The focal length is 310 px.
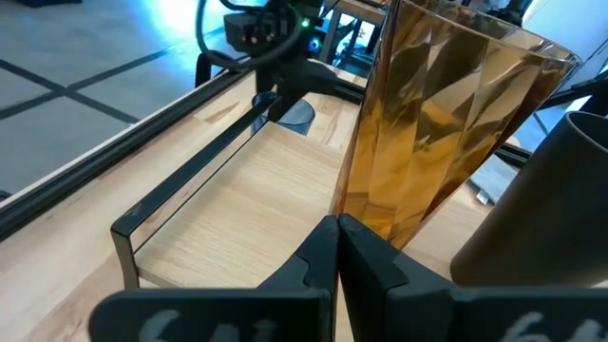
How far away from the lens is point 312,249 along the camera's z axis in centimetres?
7.7

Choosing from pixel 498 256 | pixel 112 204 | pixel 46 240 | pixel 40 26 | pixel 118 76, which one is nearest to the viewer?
pixel 498 256

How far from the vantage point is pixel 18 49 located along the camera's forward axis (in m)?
1.969

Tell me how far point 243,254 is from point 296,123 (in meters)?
0.254

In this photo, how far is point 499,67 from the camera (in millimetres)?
128

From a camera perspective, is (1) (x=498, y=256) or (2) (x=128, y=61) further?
(2) (x=128, y=61)

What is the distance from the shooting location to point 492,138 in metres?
0.151

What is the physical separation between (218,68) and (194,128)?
241mm

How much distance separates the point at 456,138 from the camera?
151 mm

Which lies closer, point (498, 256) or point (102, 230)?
point (498, 256)

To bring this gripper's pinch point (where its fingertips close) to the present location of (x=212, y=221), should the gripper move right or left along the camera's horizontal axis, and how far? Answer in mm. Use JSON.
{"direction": "left", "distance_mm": 76}

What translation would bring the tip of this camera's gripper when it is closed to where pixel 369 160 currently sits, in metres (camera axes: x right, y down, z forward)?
(0.026, -0.027, 0.069)

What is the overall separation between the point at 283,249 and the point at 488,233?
0.138 metres

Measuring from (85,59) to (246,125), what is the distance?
2.486 metres

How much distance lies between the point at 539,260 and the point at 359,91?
67.2 centimetres

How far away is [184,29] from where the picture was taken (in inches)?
115.05

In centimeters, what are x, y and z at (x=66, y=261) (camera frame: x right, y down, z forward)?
(-24.4, 8.9, 30.9)

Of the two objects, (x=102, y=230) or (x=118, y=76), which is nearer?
(x=102, y=230)

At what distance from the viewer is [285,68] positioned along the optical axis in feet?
1.187

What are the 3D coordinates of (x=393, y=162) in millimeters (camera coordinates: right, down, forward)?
(48, -6, 171)

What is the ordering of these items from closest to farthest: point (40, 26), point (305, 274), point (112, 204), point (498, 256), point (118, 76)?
point (305, 274) < point (498, 256) < point (112, 204) < point (118, 76) < point (40, 26)

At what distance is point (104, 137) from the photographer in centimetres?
160.0

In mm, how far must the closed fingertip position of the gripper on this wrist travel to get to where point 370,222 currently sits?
99

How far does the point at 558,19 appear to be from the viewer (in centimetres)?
340.6

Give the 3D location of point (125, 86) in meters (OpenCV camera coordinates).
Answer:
(-1.180, -0.569, 1.988)

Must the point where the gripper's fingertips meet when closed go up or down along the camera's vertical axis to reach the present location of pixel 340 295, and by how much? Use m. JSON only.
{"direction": "down", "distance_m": 0.059}

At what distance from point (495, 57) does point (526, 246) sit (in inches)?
4.52
